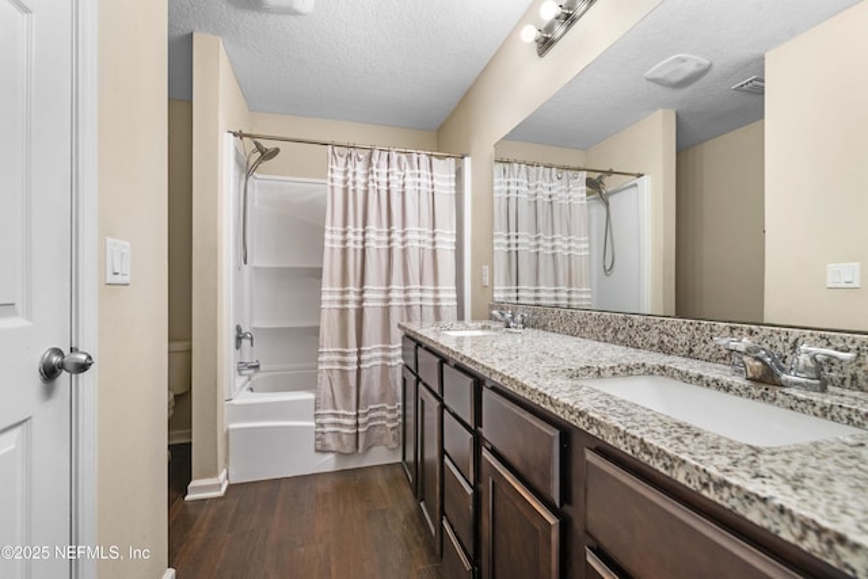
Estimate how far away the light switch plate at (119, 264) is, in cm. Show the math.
Endpoints: (118, 239), (117, 285)
Real size: about 11.6 cm
Apparent size = sqrt((118 - 117)^2 + (285 - 239)^2) = 46 px
Focal length: about 370 px
Distance from the camera = focal length * real size / apparent size = 370 * 11.6 / 46 = 93.3 cm
